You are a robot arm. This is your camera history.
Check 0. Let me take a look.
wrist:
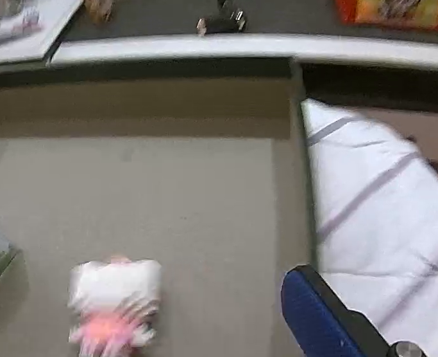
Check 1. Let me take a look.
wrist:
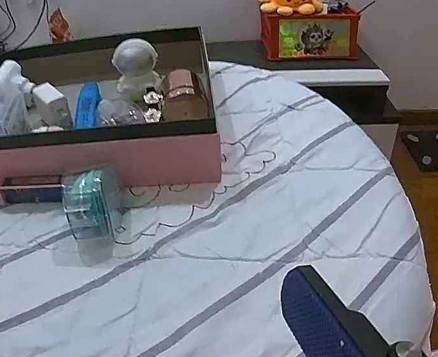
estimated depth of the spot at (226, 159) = 36 cm
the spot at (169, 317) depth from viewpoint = 23 cm
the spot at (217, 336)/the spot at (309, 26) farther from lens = the spot at (309, 26)
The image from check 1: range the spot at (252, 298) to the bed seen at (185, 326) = 5 cm
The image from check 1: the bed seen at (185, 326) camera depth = 23 cm
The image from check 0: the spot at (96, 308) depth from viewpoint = 18 cm
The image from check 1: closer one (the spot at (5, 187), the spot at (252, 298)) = the spot at (252, 298)
